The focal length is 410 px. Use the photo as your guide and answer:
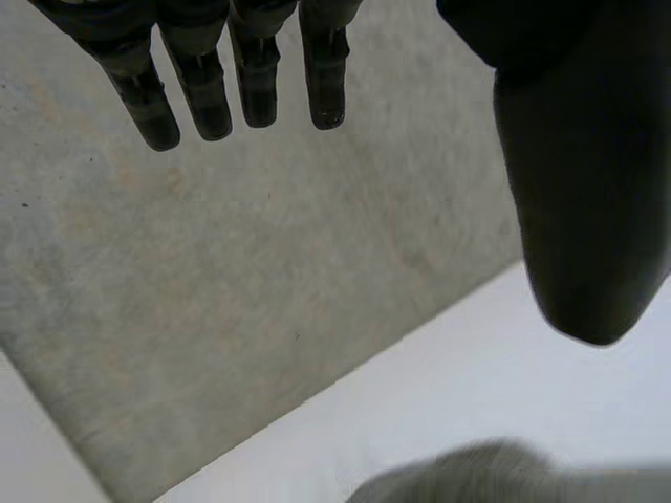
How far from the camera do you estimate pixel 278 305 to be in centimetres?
65.8

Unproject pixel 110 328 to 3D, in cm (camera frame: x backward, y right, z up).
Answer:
(-60.3, -33.3, -10.9)

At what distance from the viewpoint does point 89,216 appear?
59.0 centimetres

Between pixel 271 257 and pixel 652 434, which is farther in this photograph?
pixel 271 257

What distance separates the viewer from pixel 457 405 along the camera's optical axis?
1.562 ft

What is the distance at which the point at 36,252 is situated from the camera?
22.73 inches

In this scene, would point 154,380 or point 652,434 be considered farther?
point 154,380

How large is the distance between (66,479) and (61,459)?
1.10 inches

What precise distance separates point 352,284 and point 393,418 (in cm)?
23.7

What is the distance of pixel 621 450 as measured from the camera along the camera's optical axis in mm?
332

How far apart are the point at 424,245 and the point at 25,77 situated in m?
0.643

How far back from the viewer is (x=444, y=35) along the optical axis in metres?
0.705

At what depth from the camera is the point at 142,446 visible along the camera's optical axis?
61.8cm

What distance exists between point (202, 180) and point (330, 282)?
0.255 metres

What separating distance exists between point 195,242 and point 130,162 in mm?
148

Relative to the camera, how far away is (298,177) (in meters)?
0.657

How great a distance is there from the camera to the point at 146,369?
24.24 inches

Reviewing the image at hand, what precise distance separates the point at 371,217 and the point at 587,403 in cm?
40.6

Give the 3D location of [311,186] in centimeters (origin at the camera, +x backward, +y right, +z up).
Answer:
(-66.3, -4.0, 11.1)

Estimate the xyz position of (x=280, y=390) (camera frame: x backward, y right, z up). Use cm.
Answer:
(-66.3, -9.0, -21.9)
